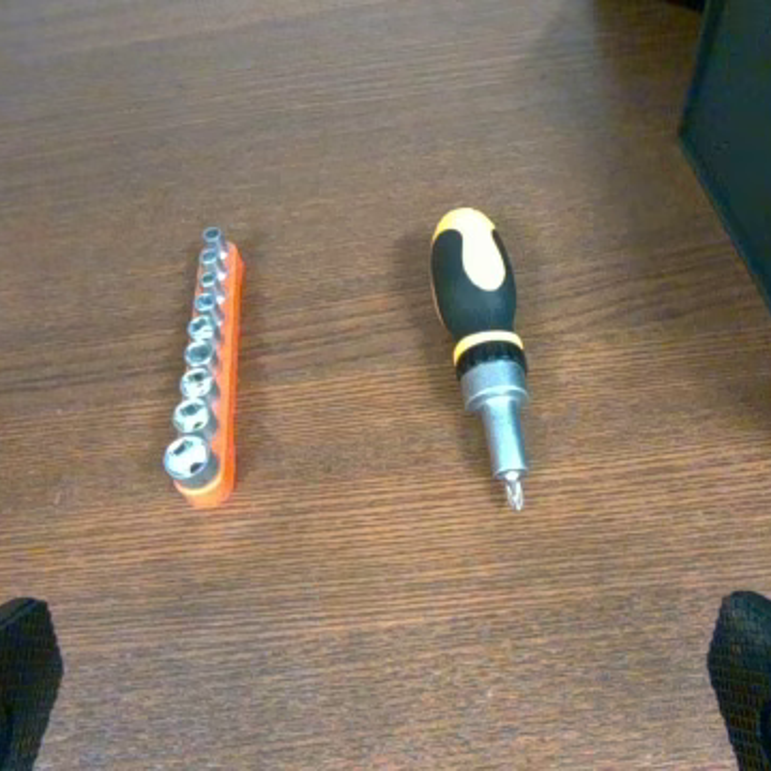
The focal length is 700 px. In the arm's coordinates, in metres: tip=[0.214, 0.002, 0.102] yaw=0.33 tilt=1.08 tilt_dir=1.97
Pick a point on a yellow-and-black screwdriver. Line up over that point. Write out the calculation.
Yellow-and-black screwdriver: pixel (470, 266)
Going straight down, the gripper lands at: (437, 755)
Offset right in the image: about 0.019 m
Offset up in the image: about 0.152 m
Image right, in the arm's axes = (cos(yaw), sin(yaw)) = (cos(0.33), sin(0.33)) = (0.946, 0.324)
Image up, in the arm's axes = (-sin(yaw), cos(yaw)) = (-0.324, 0.946)
Move = offset right * image right + offset up * image up = 0.019 * (0.946, 0.324) + 0.152 * (-0.324, 0.946) = (-0.031, 0.150) m
New position = tip + move = (0.214, 0.002) + (-0.031, 0.150) = (0.183, 0.152) m
Distance to move = sqrt((-0.031)^2 + 0.150^2) = 0.153 m
Lined up before moving (within 0.02 m)? 0.153 >= 0.02, so no
